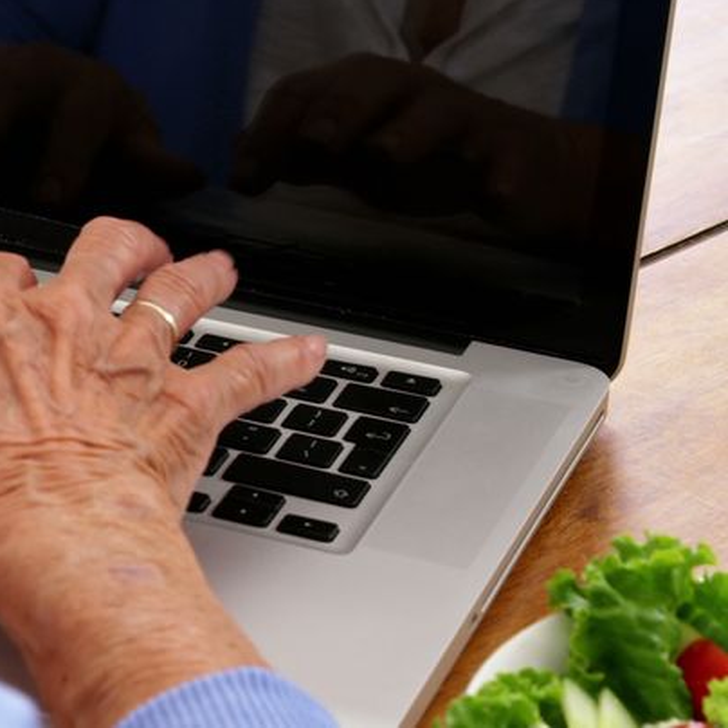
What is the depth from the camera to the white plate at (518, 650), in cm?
123.5
